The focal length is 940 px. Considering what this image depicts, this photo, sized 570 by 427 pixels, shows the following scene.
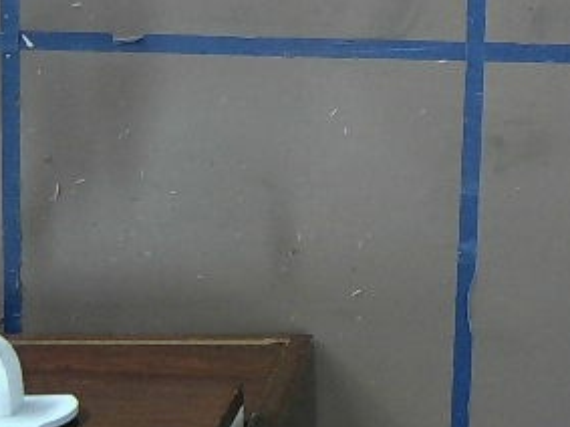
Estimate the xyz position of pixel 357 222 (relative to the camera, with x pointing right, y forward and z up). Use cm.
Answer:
(3.9, 49.8, -0.5)

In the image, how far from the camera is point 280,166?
499 mm

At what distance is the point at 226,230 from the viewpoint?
20.06 inches

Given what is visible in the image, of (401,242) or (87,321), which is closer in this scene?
(401,242)

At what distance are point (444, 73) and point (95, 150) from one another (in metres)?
0.189

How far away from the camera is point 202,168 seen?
0.506m

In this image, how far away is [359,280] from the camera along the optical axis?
19.80 inches

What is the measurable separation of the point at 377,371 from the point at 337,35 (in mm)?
182

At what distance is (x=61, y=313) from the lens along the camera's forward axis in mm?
530

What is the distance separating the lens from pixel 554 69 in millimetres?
469

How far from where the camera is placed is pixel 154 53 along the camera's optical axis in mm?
500

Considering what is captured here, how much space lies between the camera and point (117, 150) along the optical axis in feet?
1.677

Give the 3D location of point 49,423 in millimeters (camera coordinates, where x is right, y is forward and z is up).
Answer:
(-91, 389, -82)

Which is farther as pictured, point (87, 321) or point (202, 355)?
point (87, 321)

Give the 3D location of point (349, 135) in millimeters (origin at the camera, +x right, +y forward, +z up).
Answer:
(34, 491, 41)

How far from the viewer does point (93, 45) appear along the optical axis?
0.504 meters

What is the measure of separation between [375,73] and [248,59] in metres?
0.067

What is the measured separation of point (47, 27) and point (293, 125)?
0.138 meters

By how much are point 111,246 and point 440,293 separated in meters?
0.178

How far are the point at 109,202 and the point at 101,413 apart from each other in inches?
5.41

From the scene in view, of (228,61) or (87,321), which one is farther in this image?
(87,321)
